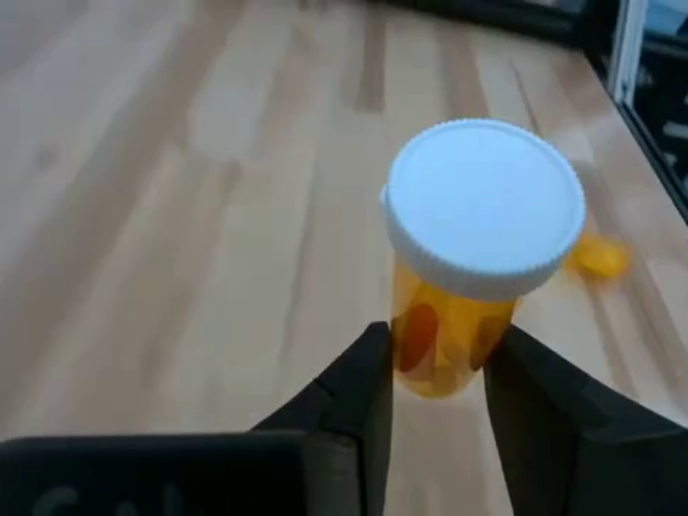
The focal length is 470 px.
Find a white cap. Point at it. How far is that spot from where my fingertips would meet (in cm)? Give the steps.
Where the fingertips would meet: pixel (434, 343), depth ≈ 11.0 cm
White cap: pixel (480, 195), depth ≈ 5.9 cm
Forward = object depth - fingertip depth = 5.9 - 11.0 = -5.1 cm
Right of the fingertips ≈ 0.1 cm
Down from the fingertips ≈ -2.8 cm
Total distance = √(forward² + right² + down²) = √((-5.1)² + 0.1² + (-2.8)²) = 5.8 cm
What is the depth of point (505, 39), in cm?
50.5
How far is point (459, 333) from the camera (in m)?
0.075
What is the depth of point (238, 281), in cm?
22.7
